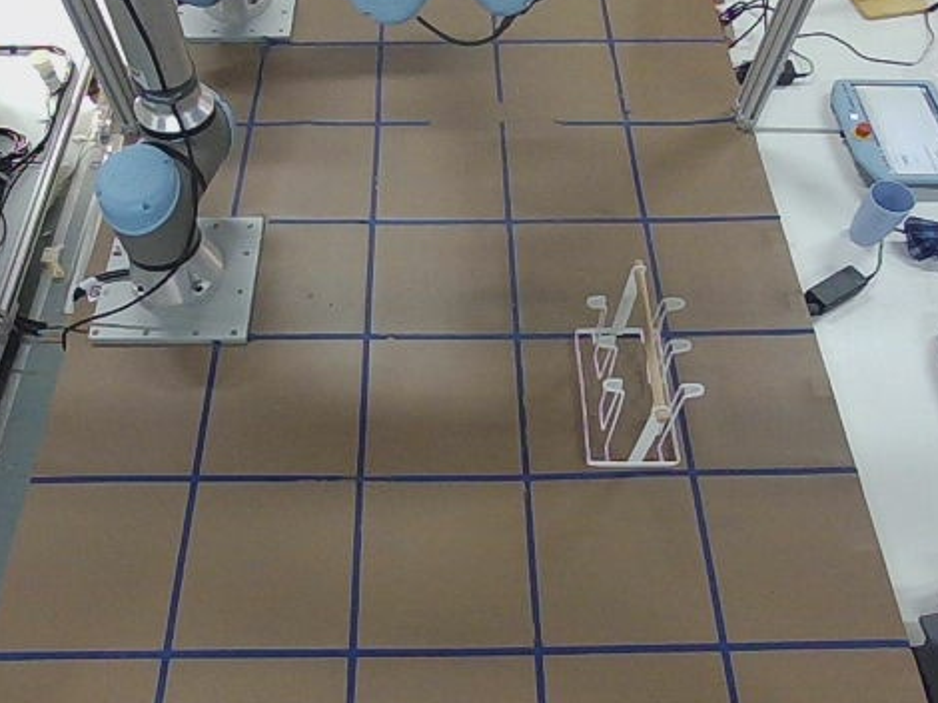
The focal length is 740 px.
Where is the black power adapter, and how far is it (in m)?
(825, 294), 1.285 m
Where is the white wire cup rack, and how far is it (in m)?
(629, 406), 1.114 m
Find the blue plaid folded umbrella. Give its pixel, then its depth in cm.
(927, 238), 132.9 cm
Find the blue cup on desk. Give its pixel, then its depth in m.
(889, 202), 1.311 m
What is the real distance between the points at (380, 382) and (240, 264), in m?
0.327
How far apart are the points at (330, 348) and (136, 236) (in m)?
0.326
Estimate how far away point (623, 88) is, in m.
1.469
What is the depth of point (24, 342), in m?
2.112
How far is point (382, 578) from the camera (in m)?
0.995
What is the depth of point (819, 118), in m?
1.532
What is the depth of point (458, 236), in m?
1.285
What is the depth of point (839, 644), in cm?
94.8
